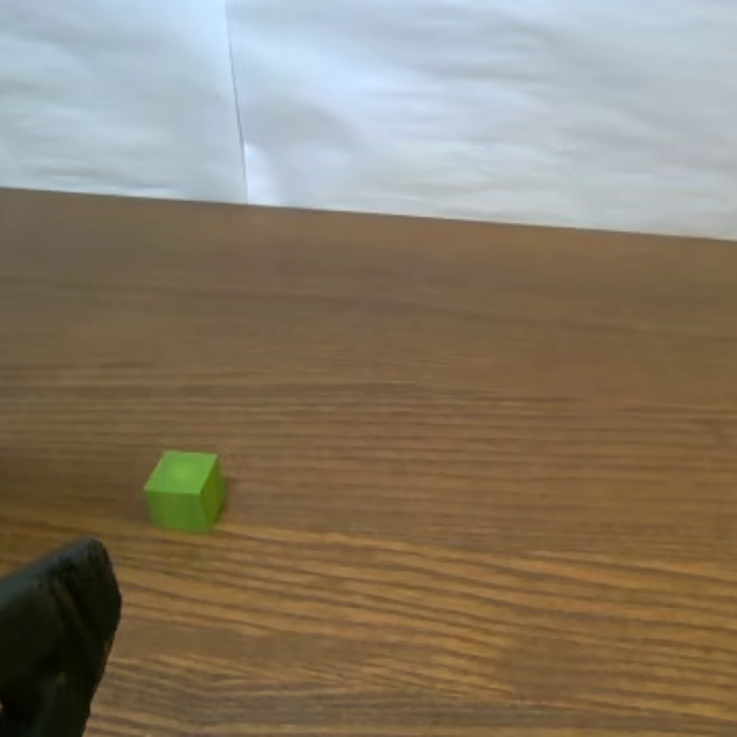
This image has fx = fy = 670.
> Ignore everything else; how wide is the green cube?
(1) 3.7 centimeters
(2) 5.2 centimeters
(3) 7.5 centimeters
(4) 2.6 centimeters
1
